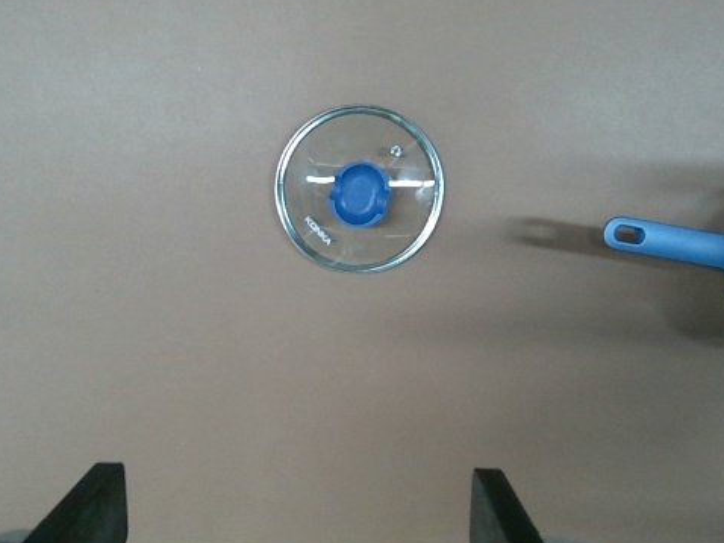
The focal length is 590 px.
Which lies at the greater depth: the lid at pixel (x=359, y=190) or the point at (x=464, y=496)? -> The point at (x=464, y=496).
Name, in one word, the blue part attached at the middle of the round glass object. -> Knob
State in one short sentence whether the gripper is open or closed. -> The gripper is open.
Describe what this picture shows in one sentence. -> A round glass lid with a blue knob lies on a plain brownish-grey surface, with a blue handle reaching in from the right and two dark gripper fingers at the bottom edge.
